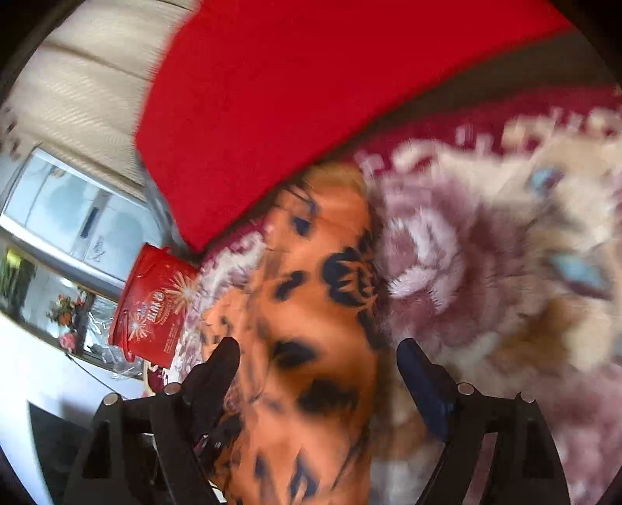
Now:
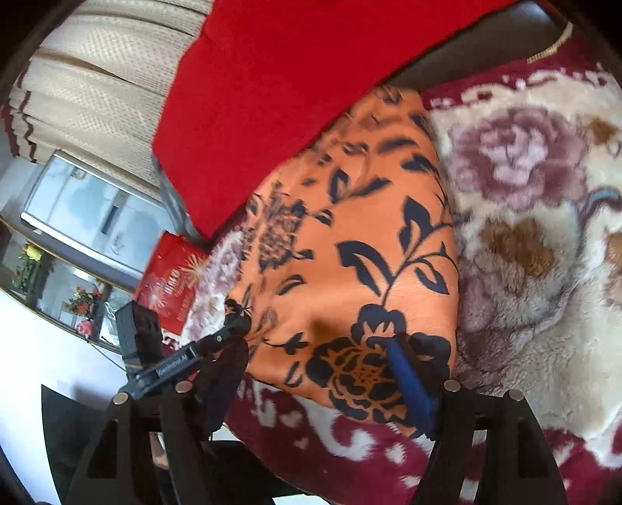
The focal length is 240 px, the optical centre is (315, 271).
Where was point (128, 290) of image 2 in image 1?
[112, 299]
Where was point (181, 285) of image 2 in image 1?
[166, 310]
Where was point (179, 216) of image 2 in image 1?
[165, 220]
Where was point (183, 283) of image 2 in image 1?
[168, 308]
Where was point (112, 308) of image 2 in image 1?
[96, 319]
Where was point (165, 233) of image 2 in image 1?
[147, 246]
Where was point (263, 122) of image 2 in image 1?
[278, 108]
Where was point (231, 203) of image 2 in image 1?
[223, 213]
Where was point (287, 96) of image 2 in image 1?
[317, 75]
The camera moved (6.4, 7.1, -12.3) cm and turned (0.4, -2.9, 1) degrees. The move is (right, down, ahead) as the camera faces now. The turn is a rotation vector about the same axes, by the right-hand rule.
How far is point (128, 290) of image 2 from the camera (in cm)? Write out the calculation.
In image 1: (112, 299)
Lens distortion: too large to triangulate
Depth by eye ≈ 127.4 cm
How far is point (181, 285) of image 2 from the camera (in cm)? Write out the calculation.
In image 1: (166, 310)
Lens distortion: too large to triangulate
Depth by eye ≈ 69.2 cm
